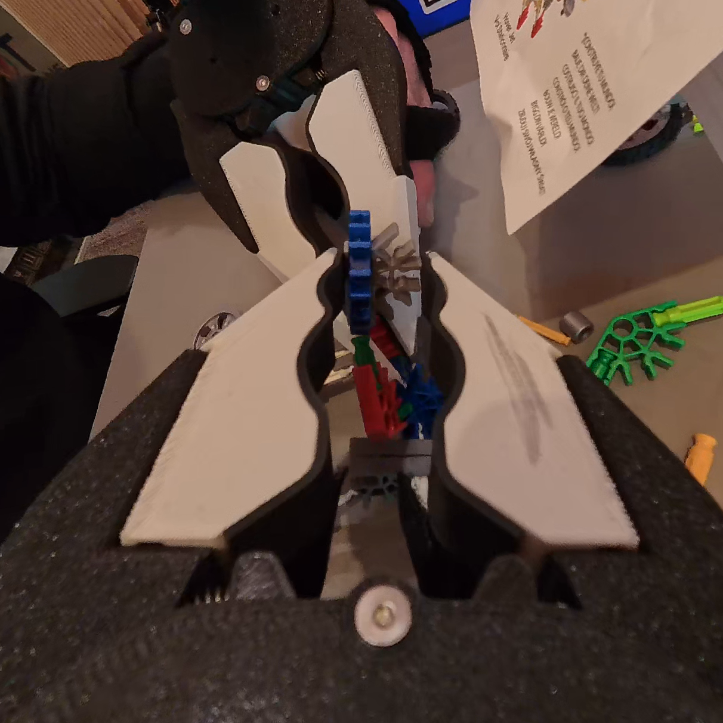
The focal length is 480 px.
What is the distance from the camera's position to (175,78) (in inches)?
7.16

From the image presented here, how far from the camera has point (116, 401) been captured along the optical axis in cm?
30.1

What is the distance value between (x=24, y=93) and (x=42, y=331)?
17.8 cm

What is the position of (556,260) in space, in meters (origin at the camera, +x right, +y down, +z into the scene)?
(0.084, -0.044, 0.199)

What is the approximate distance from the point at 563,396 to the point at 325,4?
152mm

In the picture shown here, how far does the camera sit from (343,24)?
0.15 metres

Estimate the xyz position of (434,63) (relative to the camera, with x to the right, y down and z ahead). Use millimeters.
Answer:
(48, -196, 291)

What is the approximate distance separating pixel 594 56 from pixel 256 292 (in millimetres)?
218

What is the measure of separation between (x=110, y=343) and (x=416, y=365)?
0.37 metres

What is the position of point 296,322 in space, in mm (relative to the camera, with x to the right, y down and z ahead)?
(-14, -9, 103)

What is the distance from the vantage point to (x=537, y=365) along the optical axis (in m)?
0.09

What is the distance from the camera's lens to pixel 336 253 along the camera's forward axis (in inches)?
5.03

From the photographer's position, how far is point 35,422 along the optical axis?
1.137 ft

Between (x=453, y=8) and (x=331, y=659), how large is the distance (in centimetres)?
35.7

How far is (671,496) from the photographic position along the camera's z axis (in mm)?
69

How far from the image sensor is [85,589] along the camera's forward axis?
0.205 feet

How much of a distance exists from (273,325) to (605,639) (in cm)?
7.6

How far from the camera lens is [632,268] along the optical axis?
7.15 inches
